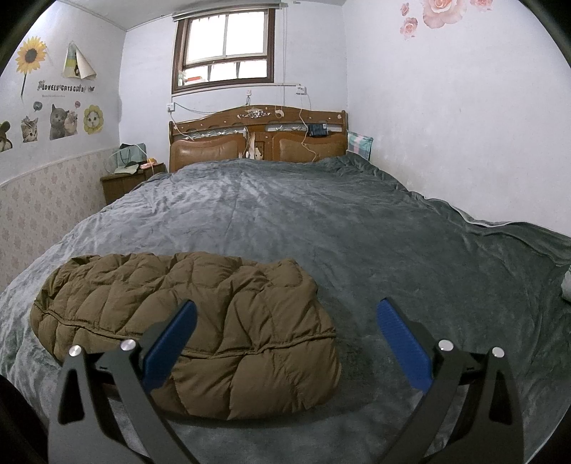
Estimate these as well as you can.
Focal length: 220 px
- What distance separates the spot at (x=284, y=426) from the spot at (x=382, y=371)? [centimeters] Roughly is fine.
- Close to 15 centimetres.
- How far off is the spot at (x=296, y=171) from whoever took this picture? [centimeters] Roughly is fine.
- It's roughly 155 centimetres from the lens.
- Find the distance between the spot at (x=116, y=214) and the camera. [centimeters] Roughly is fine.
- 77 centimetres.
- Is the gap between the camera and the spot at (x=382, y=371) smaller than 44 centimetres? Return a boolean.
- True
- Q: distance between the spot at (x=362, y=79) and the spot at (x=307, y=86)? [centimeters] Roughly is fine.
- ~58 centimetres
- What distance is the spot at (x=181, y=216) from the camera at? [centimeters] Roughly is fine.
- 77 centimetres.
